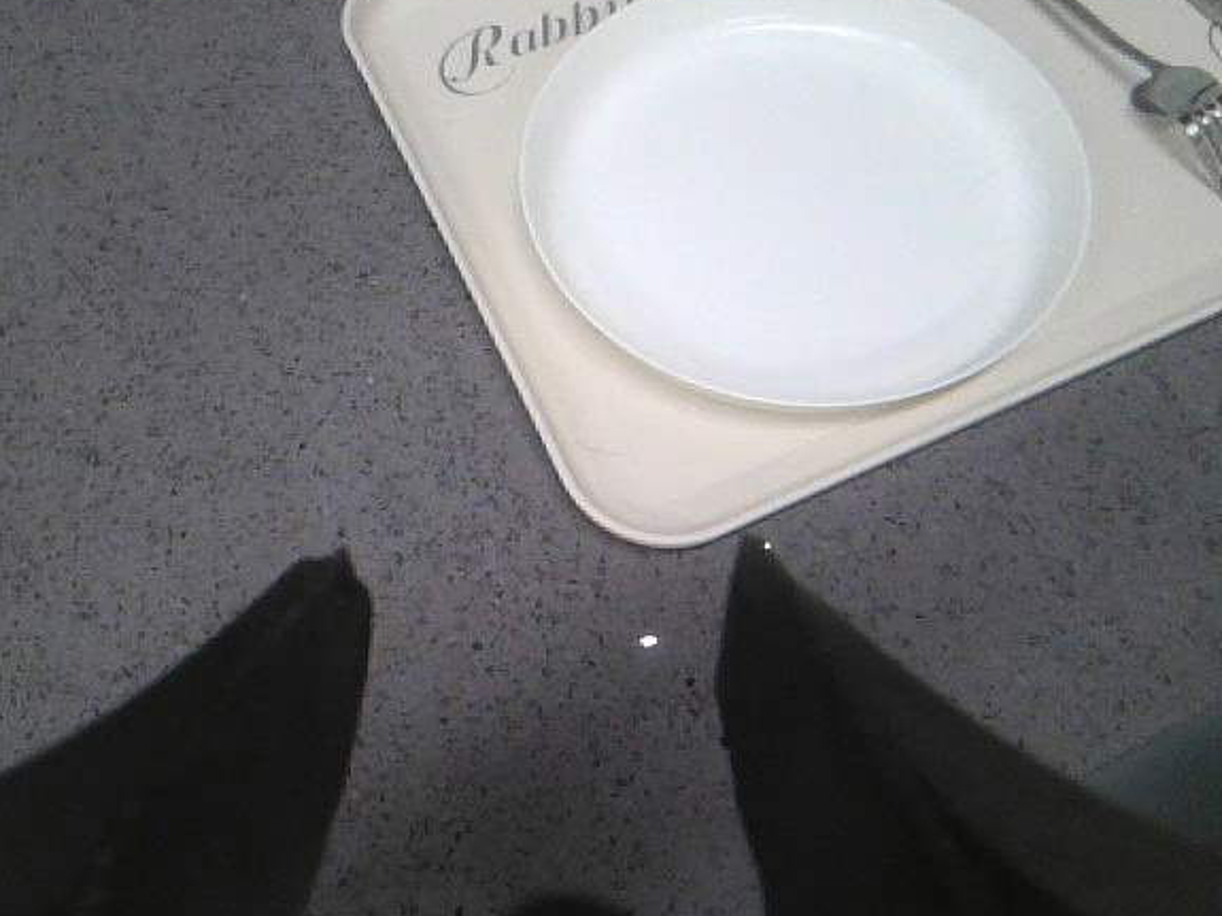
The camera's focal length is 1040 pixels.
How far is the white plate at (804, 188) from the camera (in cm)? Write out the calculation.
True span ≈ 18.5 cm
Edges: (521, 188), (1089, 188)
Span in the image = 1089 - 521 = 568 px
Distance = focal length × true span / span in the image = 1040 × 18.5 / 568 = 33.9 cm
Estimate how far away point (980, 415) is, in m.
0.314
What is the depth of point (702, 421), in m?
0.322
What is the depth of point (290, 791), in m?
0.098
